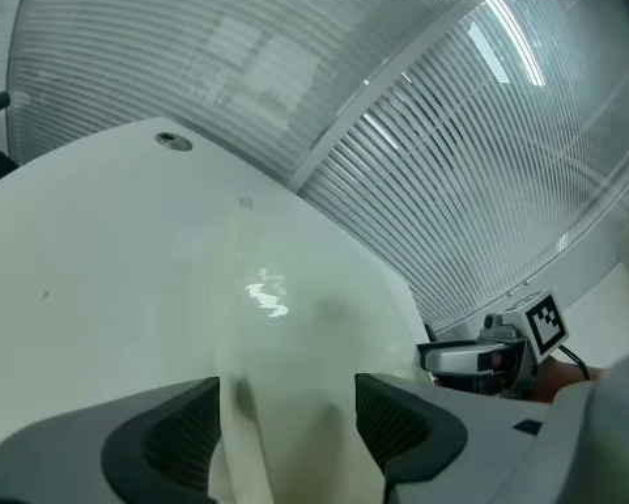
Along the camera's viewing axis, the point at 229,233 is 8.8 inches out.
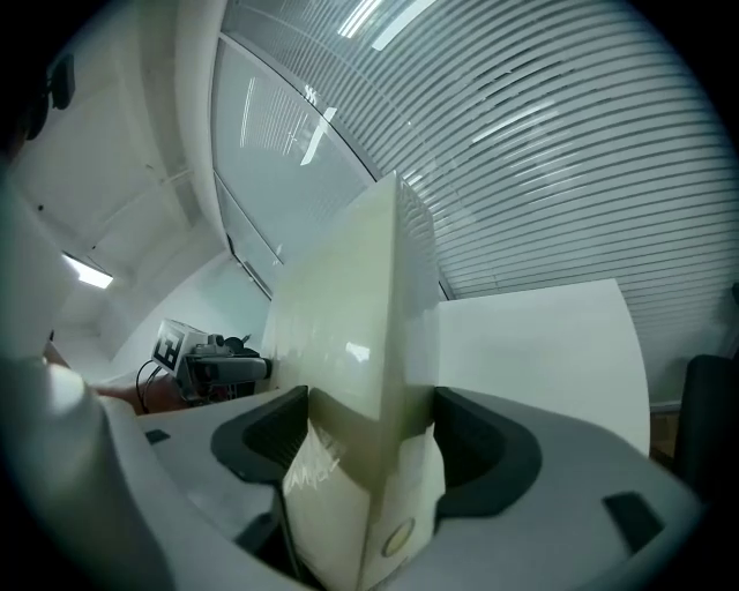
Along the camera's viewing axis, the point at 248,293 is 101.7 inches out.
